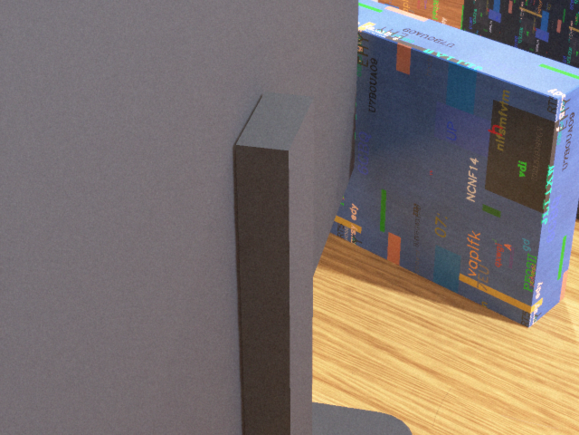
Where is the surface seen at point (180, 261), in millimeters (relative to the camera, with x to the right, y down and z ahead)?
(-45, 18, 496)

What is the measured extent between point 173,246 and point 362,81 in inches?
17.63

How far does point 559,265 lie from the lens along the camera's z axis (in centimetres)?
89.4

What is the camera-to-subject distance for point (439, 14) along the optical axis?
158.9 centimetres

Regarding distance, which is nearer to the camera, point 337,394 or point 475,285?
point 337,394

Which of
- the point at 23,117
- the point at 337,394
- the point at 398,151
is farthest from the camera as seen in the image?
the point at 398,151

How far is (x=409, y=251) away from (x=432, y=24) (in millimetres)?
177

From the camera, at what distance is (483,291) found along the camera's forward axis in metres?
0.908

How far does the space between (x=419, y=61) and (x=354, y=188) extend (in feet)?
0.457

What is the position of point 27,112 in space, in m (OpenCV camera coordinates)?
(-0.072, -0.029, 0.332)

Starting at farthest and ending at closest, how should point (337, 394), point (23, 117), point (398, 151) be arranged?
1. point (398, 151)
2. point (337, 394)
3. point (23, 117)

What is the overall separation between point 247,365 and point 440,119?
31.1cm

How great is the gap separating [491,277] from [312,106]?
1.137 ft

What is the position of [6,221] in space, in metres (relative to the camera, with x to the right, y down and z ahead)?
(-0.076, 0.001, 0.327)

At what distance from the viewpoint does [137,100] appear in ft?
1.375

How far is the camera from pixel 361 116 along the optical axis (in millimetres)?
920

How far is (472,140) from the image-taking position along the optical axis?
2.804 feet

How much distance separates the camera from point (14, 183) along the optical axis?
328 mm

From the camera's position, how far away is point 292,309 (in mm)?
608

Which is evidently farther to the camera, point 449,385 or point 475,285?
point 475,285

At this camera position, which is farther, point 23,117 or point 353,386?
point 353,386

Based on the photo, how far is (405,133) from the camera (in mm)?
896

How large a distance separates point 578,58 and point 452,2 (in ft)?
2.077
